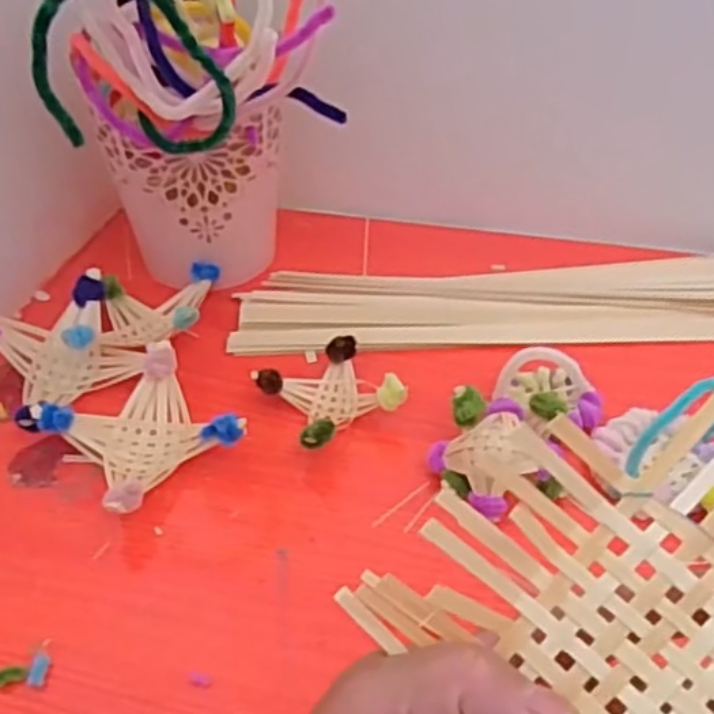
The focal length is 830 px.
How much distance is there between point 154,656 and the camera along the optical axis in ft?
1.180

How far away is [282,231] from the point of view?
0.611 meters

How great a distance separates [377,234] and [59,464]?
29.3cm

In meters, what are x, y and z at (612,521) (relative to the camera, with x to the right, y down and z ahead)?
(0.071, 0.046, 0.227)

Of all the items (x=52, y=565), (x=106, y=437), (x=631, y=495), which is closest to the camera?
(x=631, y=495)

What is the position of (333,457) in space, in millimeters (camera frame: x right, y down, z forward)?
(-13, 56, 458)

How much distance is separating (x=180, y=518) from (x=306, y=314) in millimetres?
168

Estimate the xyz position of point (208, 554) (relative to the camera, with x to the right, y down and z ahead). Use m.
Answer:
(-0.074, 0.098, 0.404)

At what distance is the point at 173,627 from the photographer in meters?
0.371

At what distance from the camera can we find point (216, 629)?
1.212 ft

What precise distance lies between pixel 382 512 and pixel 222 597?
9.5 centimetres

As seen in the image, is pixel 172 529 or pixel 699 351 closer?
pixel 172 529

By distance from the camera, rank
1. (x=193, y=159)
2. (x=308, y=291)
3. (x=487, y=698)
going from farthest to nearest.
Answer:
(x=308, y=291) → (x=193, y=159) → (x=487, y=698)

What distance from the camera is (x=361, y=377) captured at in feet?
1.606

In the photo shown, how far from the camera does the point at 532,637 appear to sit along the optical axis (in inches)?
8.86

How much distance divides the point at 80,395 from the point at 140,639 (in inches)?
6.88

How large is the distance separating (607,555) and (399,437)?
24.6cm

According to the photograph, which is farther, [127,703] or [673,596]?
[127,703]

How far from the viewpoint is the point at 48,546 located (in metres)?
0.407

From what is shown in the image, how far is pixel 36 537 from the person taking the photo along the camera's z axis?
1.348 feet

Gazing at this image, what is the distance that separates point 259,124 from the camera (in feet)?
1.658

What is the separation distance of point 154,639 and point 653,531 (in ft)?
0.780
